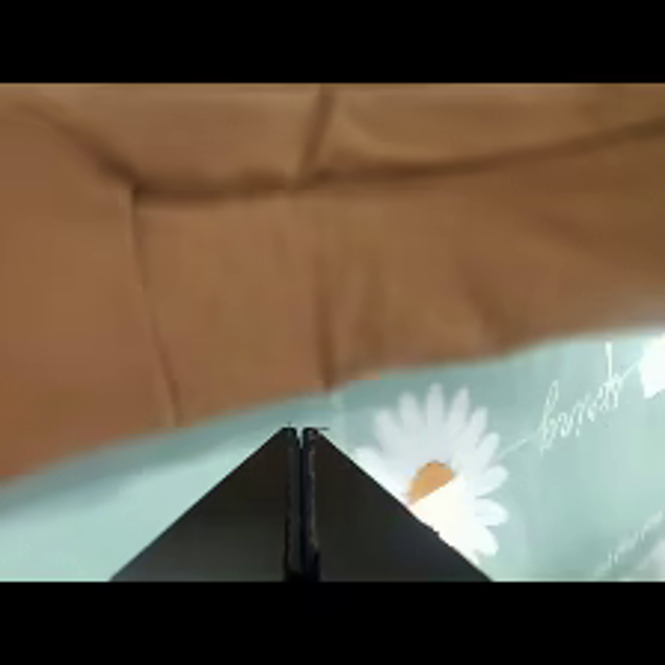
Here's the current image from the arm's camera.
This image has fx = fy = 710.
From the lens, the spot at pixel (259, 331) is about 12.5 inches away.
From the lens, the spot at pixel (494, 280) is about 16.2 inches away.
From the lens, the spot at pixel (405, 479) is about 14.4 inches away.
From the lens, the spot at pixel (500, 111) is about 16.5 inches away.
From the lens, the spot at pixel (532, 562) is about 16.8 inches away.
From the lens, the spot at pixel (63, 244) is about 10.5 inches away.
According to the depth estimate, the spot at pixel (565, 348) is 17.8 inches from the camera.
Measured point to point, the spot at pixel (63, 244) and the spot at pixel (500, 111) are 10.7 inches apart.
